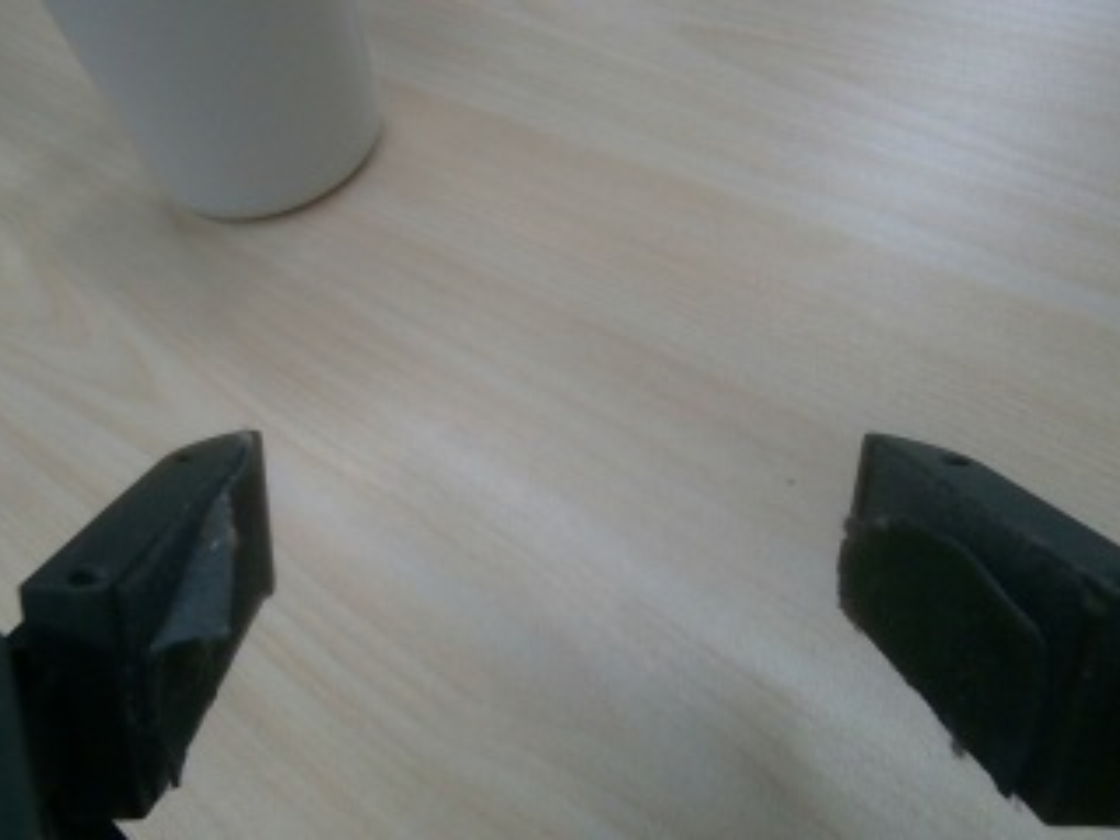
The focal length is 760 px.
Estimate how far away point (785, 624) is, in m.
0.135
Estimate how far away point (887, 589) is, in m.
0.087
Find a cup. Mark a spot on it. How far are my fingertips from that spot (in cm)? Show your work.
Where the fingertips would meet: at (544, 478), depth ≈ 11.2 cm
Cup: at (236, 92), depth ≈ 18.6 cm
Forward = object depth - fingertip depth = 18.6 - 11.2 = 7.4 cm
Right of the fingertips ≈ -7.0 cm
Down from the fingertips ≈ -8.9 cm
Straight-line distance = √(forward² + right² + down²) = √(7.4² + (-7.0)² + (-8.9)²) = 13.5 cm
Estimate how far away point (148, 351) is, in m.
0.191
